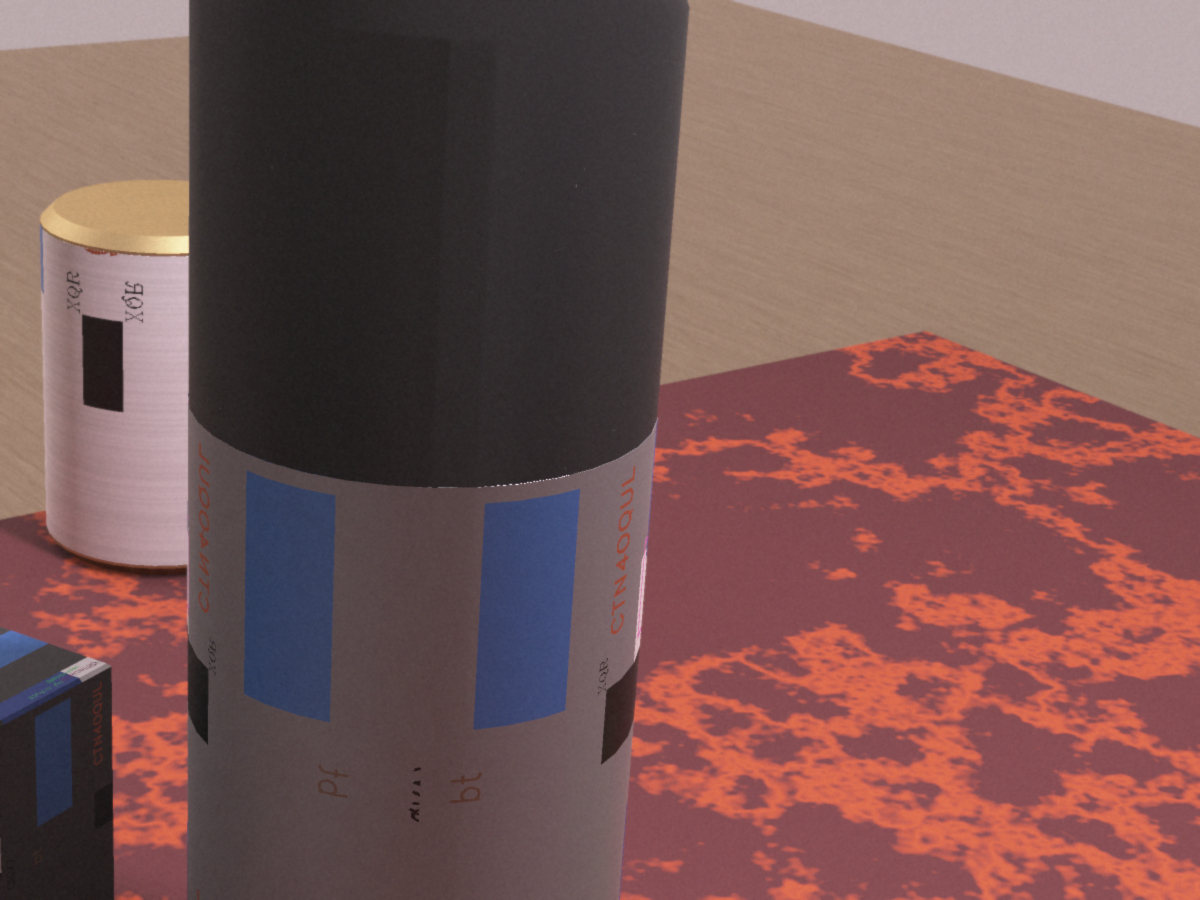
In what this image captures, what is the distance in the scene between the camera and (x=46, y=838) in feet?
1.631

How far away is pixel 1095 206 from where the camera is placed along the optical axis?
4.649 m

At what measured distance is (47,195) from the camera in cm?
421.7

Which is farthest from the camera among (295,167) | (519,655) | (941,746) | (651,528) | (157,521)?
(651,528)

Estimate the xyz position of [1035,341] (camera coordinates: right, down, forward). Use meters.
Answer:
(0.712, -0.177, 3.781)

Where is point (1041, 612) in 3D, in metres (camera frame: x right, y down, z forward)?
(0.142, 0.052, 0.742)

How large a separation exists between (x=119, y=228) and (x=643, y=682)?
20.7 centimetres

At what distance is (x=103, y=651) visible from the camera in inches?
26.49

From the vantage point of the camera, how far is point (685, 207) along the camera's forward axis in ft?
14.543

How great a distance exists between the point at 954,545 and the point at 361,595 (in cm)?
41.9

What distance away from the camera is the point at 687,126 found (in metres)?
5.081

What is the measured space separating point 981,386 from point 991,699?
289 mm

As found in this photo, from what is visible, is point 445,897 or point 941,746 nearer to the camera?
point 445,897

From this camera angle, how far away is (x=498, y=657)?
1.348ft

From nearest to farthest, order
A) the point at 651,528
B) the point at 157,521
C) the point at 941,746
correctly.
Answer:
1. the point at 941,746
2. the point at 157,521
3. the point at 651,528

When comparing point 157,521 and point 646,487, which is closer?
point 646,487

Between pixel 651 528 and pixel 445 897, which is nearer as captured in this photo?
pixel 445 897

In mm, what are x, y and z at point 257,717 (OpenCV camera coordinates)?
(-62, 49, 421)

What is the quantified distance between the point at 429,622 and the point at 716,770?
0.241 m

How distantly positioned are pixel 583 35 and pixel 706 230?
3.931m

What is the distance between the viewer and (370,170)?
0.376m

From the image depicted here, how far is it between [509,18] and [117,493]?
37.5cm

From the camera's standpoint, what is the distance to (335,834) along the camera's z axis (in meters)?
0.421
